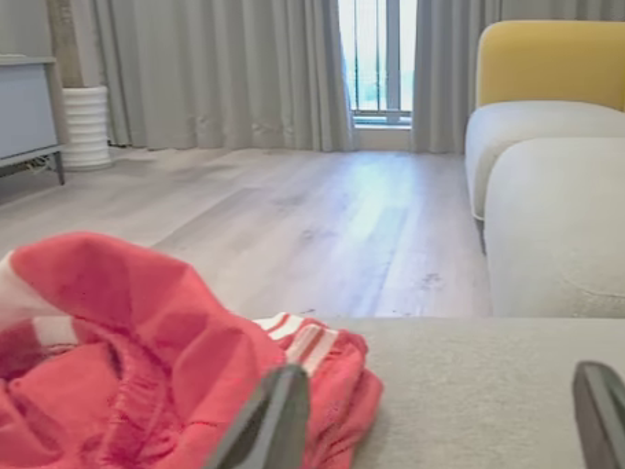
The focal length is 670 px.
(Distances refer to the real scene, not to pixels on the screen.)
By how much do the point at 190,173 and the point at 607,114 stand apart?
1904 mm

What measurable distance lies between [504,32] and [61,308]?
279.0 cm

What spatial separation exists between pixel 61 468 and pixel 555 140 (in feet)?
4.742

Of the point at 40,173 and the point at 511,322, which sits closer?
the point at 511,322

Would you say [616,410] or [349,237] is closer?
[616,410]

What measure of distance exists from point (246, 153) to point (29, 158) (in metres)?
1.208

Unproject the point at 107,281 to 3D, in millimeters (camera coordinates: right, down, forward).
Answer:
(-82, 20, 292)

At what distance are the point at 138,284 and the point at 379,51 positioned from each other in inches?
150.11

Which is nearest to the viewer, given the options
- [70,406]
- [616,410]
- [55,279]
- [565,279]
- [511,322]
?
[616,410]

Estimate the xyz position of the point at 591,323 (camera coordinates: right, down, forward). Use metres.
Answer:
(0.195, 0.061, 0.446)

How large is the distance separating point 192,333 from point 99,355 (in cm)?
4.5

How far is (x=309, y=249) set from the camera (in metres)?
2.024

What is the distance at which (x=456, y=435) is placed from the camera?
312 mm

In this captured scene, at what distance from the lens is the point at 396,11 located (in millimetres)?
3840

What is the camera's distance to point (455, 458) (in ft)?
0.963

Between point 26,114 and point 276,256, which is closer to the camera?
point 276,256

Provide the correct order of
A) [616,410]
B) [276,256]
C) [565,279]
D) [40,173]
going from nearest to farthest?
[616,410] → [565,279] → [276,256] → [40,173]

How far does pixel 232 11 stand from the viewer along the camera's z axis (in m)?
3.874

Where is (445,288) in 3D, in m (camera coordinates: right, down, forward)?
(0.334, 0.132, 1.662)

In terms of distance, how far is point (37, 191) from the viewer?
2946 mm

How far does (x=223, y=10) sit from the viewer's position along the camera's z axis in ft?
12.720

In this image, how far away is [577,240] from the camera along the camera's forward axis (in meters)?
0.759

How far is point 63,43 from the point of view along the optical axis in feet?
11.133
